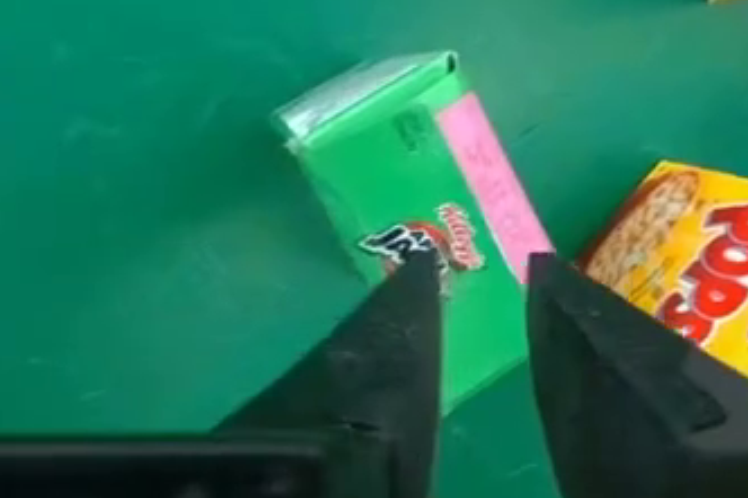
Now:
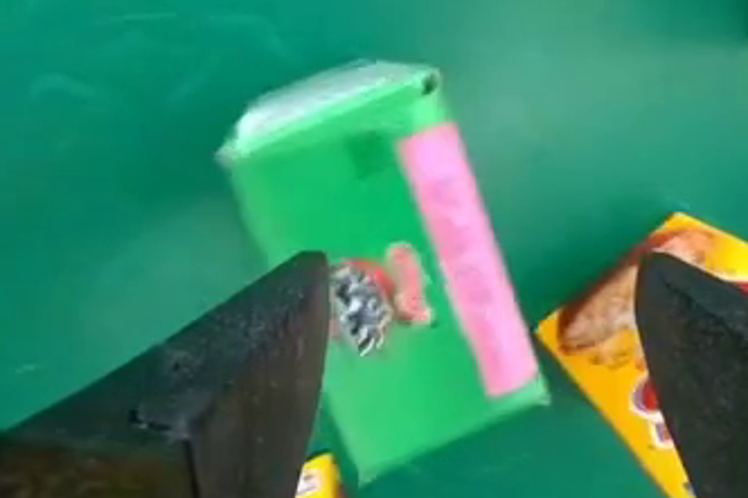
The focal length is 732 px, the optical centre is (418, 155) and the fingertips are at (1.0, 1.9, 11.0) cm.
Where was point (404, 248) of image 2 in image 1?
[451, 206]
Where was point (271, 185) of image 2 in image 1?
[335, 167]
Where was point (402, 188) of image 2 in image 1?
[443, 154]
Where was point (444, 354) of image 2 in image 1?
[497, 291]
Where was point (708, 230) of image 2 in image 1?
[691, 170]
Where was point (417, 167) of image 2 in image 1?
[453, 136]
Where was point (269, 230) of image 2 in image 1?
[339, 208]
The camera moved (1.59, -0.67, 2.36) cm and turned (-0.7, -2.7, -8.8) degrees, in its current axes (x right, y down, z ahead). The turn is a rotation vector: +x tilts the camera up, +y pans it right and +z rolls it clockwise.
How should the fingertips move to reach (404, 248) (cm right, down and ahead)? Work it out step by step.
Match in image 1: (451, 206)
Lens distortion: small
Corrected for the turn = (451, 206) rotated by (0.7, 2.7, 8.8) degrees = (478, 204)
Shift in x = 478 - 404 = 74 px
Pixels from centre = 478 - 418 = 60 px
Depth = (focal length × move right - pixels from centre × move ahead) / shift = (732 × 1.59 - 60 × 2.36) / 74 = (1163.88 - 141.6) / 74 = 1022.28 / 74 = 13.8 cm
Right of the camera = (x - centre x) × depth / focal length = (404 - 418) × 13.8 / 732 = -0.3 cm
Down from the camera = (y - centre y) × depth / focal length = (248 - 155) × 13.8 / 732 = 1.8 cm
From the fingertips = (right, down, depth) - fingertips = (-0.3, 1.8, 13.8) - (1.0, 1.9, 11.0) = (-1.3, -0.1, 2.8) cm
If I closed now, would that point be between the fingertips? no
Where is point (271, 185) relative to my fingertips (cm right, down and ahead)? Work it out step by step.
Match in image 1: (335, 167)
Lens distortion: small
Corrected for the turn = (335, 167) rotated by (0.7, 2.7, 8.8) degrees = (369, 148)
Shift in x = 369 - 271 = 98 px
Pixels from centre = 369 - 418 = -49 px
Depth = (focal length × move right - pixels from centre × move ahead) / shift = (732 × 1.59 - (-49) × 2.36) / 98 = (1163.88 - (-115.64)) / 98 = 1279.52 / 98 = 13.1 cm
Right of the camera = (x - centre x) × depth / focal length = (271 - 418) × 13.1 / 732 = -2.6 cm
Down from the camera = (y - centre y) × depth / focal length = (185 - 155) × 13.1 / 732 = 0.5 cm
From the fingertips = (right, down, depth) - fingertips = (-2.6, 0.5, 13.1) - (1.0, 1.9, 11.0) = (-3.6, -1.4, 2.1) cm
If I closed now, would that point be between the fingertips? no
